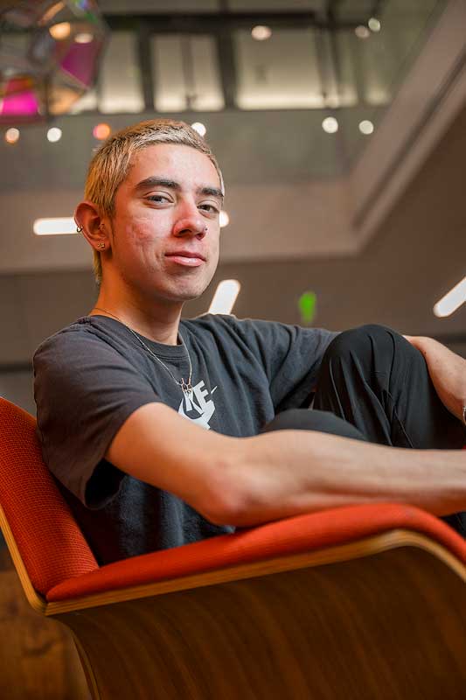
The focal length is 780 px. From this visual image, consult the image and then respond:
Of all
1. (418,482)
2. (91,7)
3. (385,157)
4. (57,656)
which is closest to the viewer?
(418,482)

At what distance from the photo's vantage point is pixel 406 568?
2.32 ft

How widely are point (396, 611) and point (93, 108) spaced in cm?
528

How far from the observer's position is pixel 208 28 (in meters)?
5.64

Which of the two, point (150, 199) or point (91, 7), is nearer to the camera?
point (150, 199)

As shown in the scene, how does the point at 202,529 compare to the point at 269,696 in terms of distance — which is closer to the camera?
the point at 269,696

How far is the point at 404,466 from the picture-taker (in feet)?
2.61

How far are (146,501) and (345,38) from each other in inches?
205

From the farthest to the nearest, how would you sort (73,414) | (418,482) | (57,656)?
(57,656), (73,414), (418,482)

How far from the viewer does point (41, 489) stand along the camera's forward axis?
104cm

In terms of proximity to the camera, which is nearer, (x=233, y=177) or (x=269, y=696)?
(x=269, y=696)

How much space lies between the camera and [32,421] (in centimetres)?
116

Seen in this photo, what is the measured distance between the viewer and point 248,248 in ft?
19.2

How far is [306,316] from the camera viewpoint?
21.0 ft

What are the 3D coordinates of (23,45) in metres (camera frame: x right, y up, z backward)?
(-0.98, 1.43, -3.66)

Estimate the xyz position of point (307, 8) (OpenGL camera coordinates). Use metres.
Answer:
(0.54, 2.50, -5.72)

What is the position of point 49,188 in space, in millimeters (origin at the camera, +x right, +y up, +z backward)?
(-1304, 1145, -5543)

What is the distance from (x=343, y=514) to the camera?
691mm

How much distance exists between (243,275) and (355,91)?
5.11 ft

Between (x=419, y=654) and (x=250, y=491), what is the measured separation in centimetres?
23

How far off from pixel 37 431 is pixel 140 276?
310mm

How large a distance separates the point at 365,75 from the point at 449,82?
3.08 feet

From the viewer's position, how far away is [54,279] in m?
5.80
